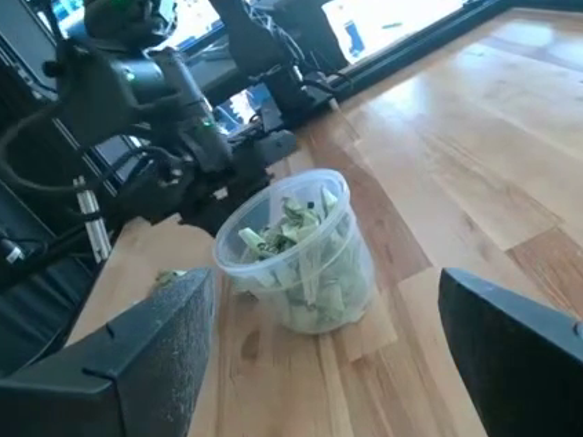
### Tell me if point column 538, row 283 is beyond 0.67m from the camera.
No.

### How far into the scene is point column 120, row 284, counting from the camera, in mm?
About 580mm.

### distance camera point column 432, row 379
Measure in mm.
About 256mm.

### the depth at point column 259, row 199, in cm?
About 35.4cm.

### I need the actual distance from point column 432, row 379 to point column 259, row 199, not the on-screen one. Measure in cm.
About 17.9cm.

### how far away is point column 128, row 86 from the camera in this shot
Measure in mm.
About 319mm.

